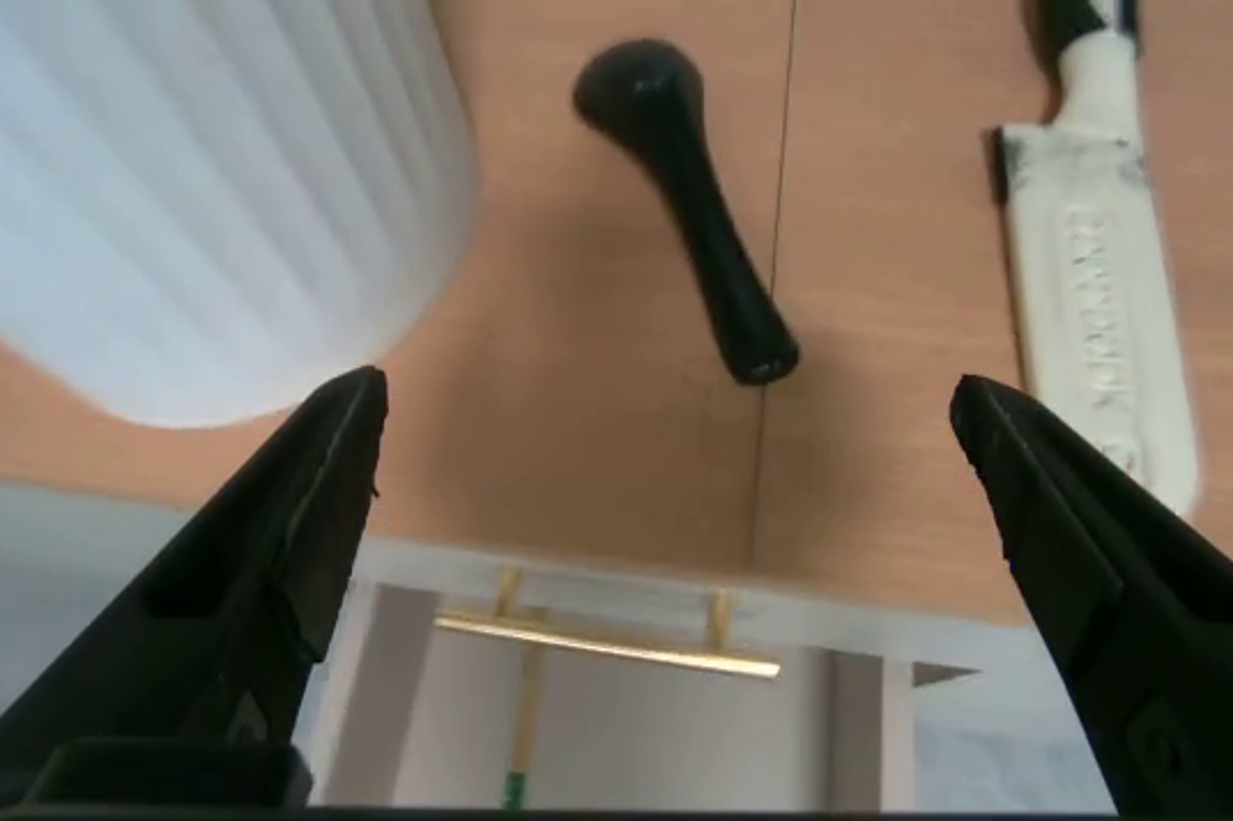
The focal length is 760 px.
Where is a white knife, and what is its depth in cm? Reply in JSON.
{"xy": [1096, 309], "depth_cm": 23.5}
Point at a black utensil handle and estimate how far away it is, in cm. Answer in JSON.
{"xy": [640, 90], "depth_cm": 25.7}
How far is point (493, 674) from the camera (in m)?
0.590
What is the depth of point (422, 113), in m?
0.211
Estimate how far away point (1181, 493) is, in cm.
21.4
